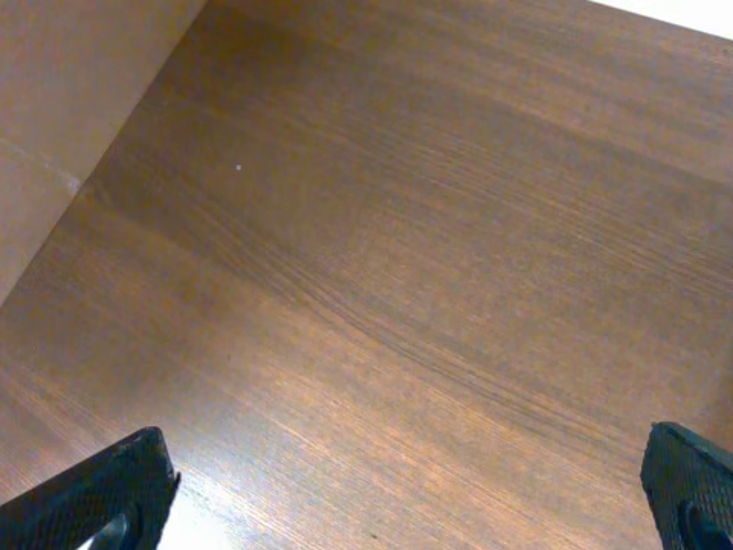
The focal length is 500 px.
### distance from camera to pixel (x=31, y=202)? Tell me briefly.
By my estimate, pixel (x=31, y=202) is 569mm from the camera.

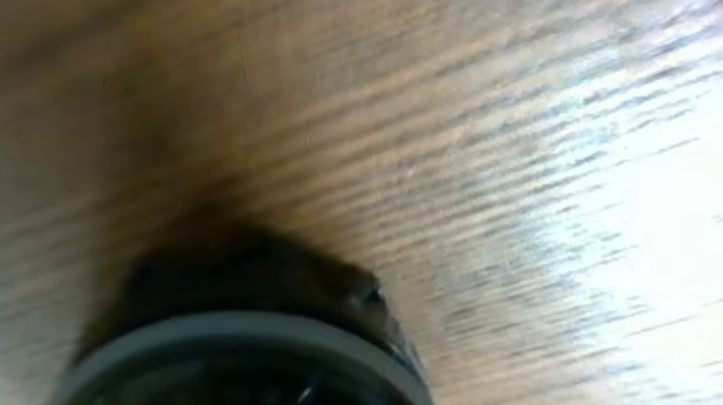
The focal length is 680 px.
### distance from camera to pixel (x=356, y=103)? Tell me briefly.
By my estimate, pixel (x=356, y=103) is 84mm from the camera.

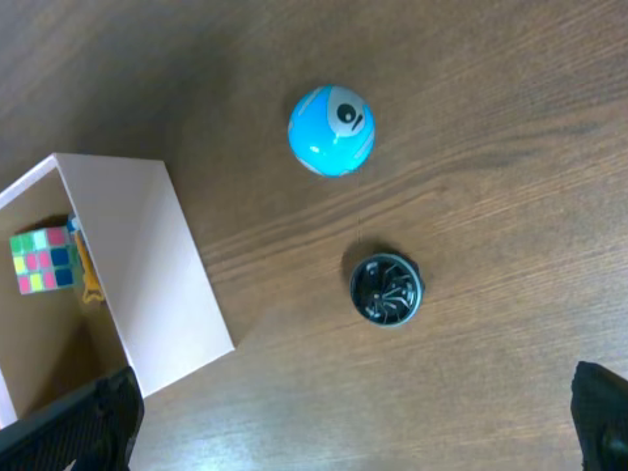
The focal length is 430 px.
### distance from camera to pixel (x=381, y=96)? Tell me briefly.
By my estimate, pixel (x=381, y=96) is 309mm from the camera.

